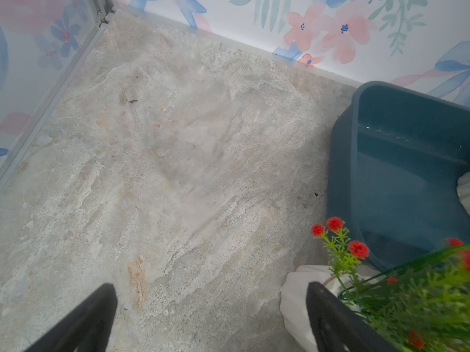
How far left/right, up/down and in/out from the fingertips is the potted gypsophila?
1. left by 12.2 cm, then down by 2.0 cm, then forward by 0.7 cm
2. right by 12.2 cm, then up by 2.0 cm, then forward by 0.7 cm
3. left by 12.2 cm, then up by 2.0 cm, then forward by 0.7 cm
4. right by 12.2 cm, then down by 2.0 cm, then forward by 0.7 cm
4
